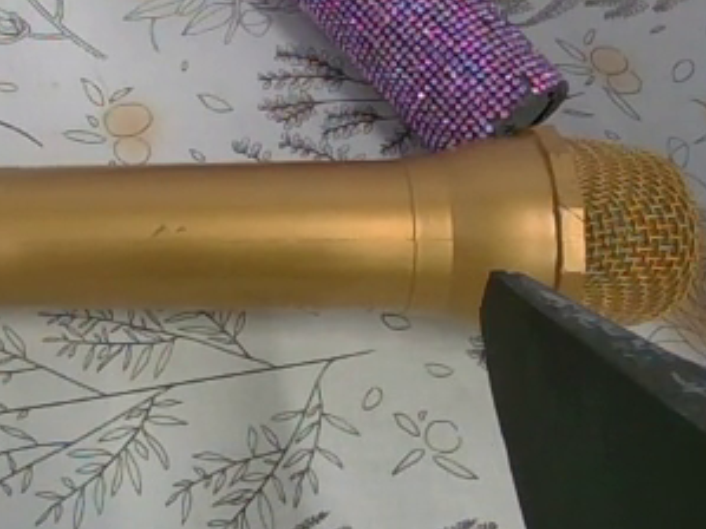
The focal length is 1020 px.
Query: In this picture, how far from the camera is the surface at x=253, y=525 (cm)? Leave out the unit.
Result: 22.6
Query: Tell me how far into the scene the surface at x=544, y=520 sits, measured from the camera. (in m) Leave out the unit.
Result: 0.132
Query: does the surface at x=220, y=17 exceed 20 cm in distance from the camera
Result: Yes.
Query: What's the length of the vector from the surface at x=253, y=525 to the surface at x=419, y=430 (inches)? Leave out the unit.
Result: 1.7
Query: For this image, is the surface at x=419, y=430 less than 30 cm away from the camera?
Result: Yes.
